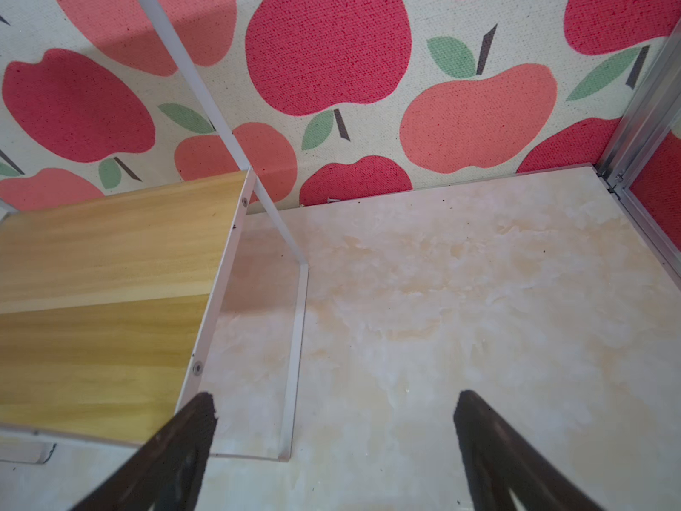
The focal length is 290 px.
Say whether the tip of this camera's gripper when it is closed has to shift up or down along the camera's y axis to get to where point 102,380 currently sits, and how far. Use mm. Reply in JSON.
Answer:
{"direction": "down", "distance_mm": 23}

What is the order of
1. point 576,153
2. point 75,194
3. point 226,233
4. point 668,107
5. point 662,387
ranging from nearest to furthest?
1. point 226,233
2. point 662,387
3. point 668,107
4. point 576,153
5. point 75,194

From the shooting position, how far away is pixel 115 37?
0.303m

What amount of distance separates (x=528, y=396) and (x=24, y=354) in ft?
1.291

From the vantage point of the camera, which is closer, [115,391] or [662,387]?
[115,391]

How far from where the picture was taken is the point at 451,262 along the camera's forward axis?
34.9cm

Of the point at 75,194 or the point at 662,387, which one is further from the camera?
the point at 75,194

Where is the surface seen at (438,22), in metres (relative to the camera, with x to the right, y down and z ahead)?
(0.102, -0.229, 0.292)

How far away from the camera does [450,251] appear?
358 mm

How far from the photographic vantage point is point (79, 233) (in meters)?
0.256

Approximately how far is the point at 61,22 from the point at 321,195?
353mm

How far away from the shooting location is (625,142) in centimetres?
36.3

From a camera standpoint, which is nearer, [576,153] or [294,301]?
[294,301]

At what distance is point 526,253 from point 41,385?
438mm

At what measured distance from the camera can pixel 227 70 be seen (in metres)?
0.329

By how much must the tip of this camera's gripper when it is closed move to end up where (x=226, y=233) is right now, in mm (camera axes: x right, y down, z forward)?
(-84, -63, 120)

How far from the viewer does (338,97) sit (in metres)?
0.352

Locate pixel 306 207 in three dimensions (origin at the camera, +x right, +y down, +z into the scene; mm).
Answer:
(-54, -73, 450)

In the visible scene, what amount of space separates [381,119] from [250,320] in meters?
0.297

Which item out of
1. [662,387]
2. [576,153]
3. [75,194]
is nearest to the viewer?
[662,387]

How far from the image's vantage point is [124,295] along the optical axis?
0.203m

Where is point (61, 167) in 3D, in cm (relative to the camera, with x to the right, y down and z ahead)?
(-43.4, -12.9, 42.9)

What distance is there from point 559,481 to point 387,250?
31.7 centimetres

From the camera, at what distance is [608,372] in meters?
0.261

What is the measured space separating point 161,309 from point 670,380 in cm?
40.6

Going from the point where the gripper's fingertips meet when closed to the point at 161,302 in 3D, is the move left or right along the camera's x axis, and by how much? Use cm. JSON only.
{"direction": "left", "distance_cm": 11.9}

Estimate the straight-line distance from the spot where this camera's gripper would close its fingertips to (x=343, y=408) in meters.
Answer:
0.212
